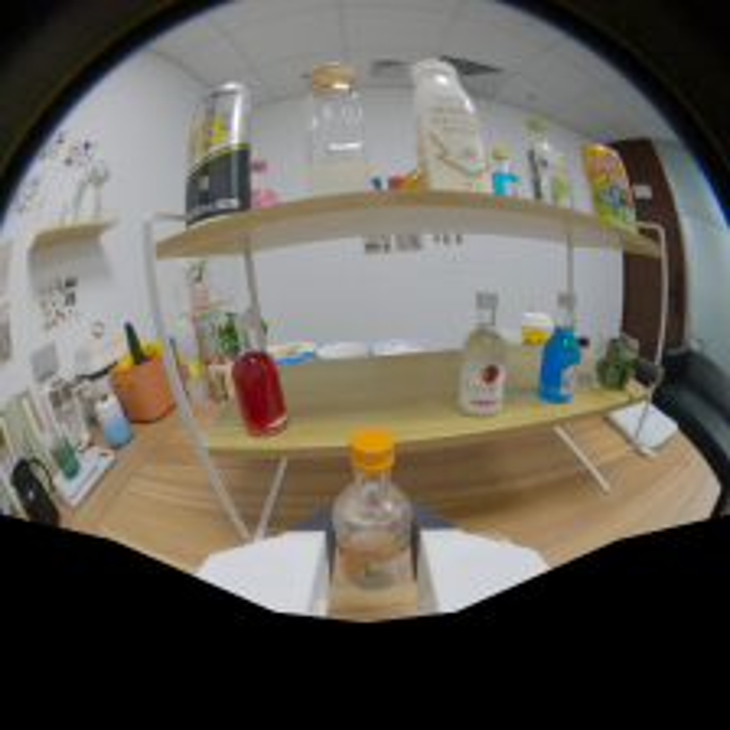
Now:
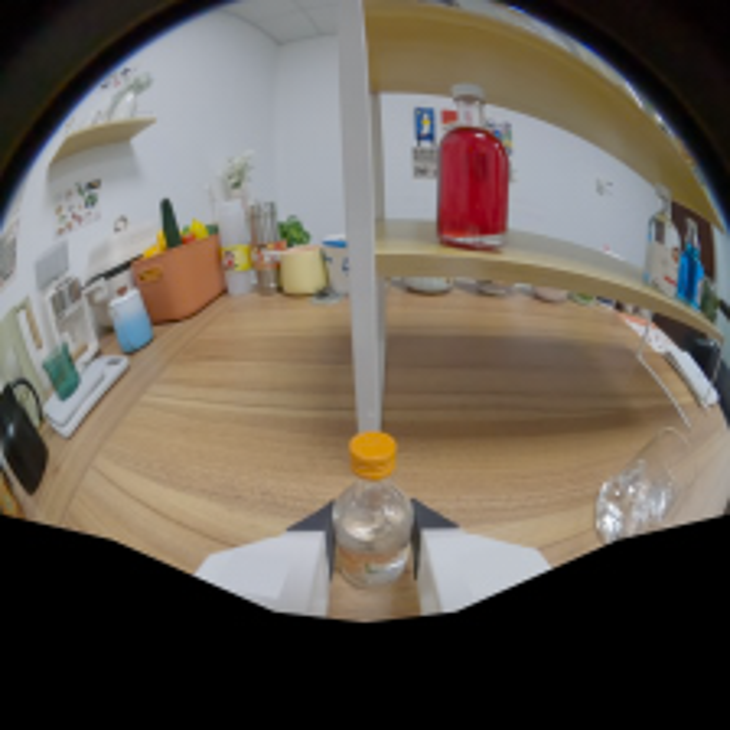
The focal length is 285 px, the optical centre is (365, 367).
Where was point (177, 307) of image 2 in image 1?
[148, 411]
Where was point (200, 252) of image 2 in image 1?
[160, 368]
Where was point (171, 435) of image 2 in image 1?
[147, 515]
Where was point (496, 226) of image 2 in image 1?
[272, 420]
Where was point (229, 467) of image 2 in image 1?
[181, 539]
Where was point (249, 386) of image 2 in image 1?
[195, 485]
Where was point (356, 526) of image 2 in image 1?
moved
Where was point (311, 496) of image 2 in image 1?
hidden
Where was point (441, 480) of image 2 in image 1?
hidden
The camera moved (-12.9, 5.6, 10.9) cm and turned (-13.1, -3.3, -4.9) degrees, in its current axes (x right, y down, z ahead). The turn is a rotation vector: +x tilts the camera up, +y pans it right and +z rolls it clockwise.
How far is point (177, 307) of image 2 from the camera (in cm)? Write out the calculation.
In image 1: (148, 411)
Lens distortion: too large to triangulate
Depth by eye ≈ 47.1 cm
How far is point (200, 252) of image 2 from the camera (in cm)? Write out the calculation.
In image 1: (160, 368)
Lens distortion: too large to triangulate
Depth by eye ≈ 46.9 cm
